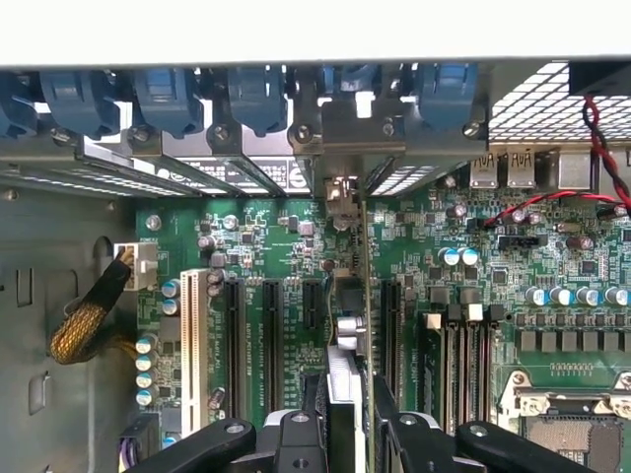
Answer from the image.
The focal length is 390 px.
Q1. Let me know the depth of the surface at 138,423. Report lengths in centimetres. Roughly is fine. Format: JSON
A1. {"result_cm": 20}

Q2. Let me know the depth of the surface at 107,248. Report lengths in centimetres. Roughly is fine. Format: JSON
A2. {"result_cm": 20}

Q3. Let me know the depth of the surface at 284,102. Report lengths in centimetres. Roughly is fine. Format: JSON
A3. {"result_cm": 9}

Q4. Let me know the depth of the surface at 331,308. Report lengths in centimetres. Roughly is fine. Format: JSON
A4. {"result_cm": 21}

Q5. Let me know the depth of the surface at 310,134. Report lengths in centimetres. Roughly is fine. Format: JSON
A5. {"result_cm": 10}

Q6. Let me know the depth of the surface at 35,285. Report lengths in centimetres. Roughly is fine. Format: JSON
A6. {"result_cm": 15}

